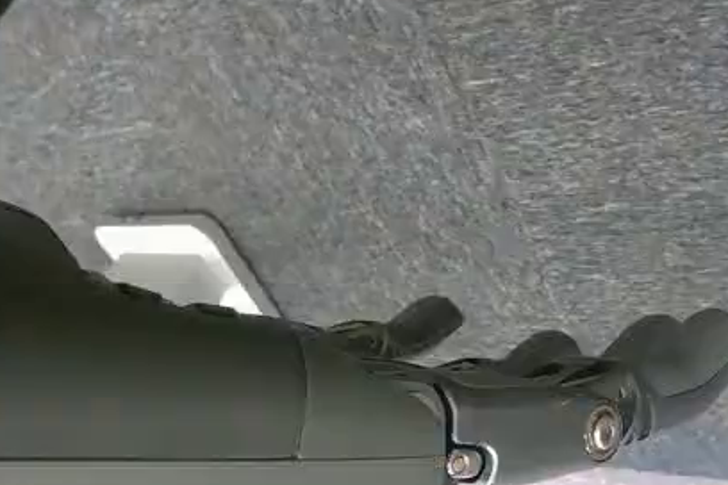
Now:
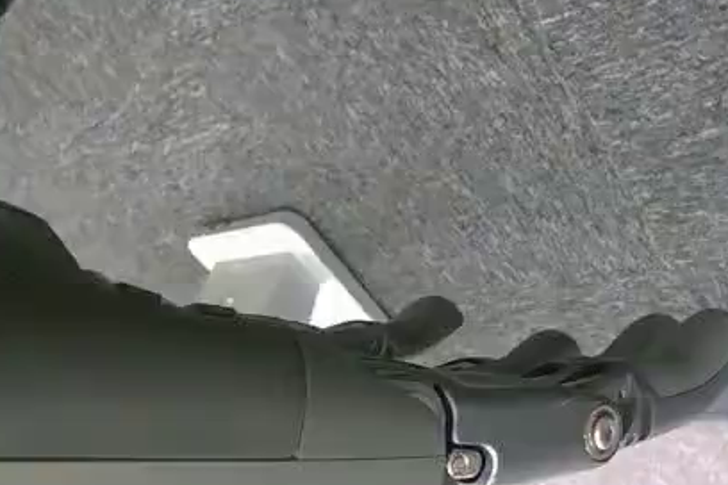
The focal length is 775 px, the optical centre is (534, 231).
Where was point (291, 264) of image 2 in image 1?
[199, 266]
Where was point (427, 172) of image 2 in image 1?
[344, 200]
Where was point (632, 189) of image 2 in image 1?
[536, 246]
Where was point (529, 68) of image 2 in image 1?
[452, 122]
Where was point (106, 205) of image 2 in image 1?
[14, 180]
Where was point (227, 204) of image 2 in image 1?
[141, 198]
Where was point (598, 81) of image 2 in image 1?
[515, 144]
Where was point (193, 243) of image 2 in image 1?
[100, 230]
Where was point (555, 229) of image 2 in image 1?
[461, 270]
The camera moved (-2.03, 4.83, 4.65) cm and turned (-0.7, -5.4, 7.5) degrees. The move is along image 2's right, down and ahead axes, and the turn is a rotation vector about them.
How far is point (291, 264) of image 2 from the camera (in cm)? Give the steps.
Same point in image 1: (199, 266)
Lens distortion: small
With the camera's turn undone = (199, 266) rotated by (0.7, 5.4, -7.5) degrees = (289, 293)
Disparity in y = 293 - 264 = 29 px
Pixels from centre = 293 - 231 = 62 px
Depth = (focal length * move down - pixels from centre * move ahead) / disparity = (775 * 4.83 - 62 * 4.65) / 29 = (3743.25 - 288.3) / 29 = 3454.95 / 29 = 119.1 cm
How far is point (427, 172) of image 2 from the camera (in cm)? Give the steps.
Same point in image 1: (344, 200)
Lens distortion: small
With the camera's turn undone = (344, 200) rotated by (0.7, 5.4, -7.5) degrees = (417, 211)
Disparity in y = 211 - 172 = 39 px
Pixels from centre = 211 - 231 = -20 px
Depth = (focal length * move down - pixels from centre * move ahead) / disparity = (775 * 4.83 - (-20) * 4.65) / 39 = (3743.25 - (-93)) / 39 = 3836.25 / 39 = 98.4 cm
